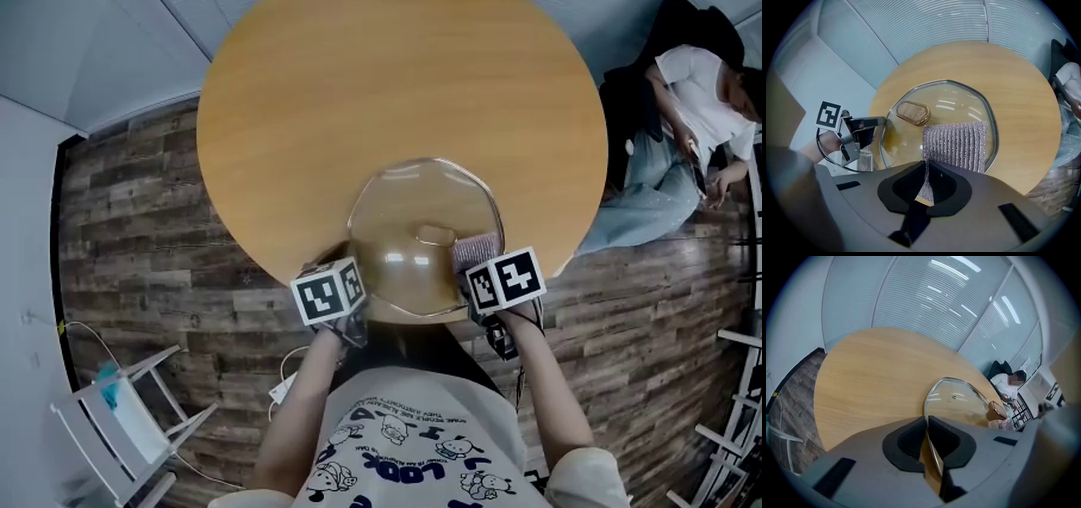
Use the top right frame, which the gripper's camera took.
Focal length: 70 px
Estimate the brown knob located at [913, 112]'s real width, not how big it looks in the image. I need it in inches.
Approximately 1.4 in
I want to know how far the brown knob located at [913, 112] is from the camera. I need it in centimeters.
Approximately 11.1 cm
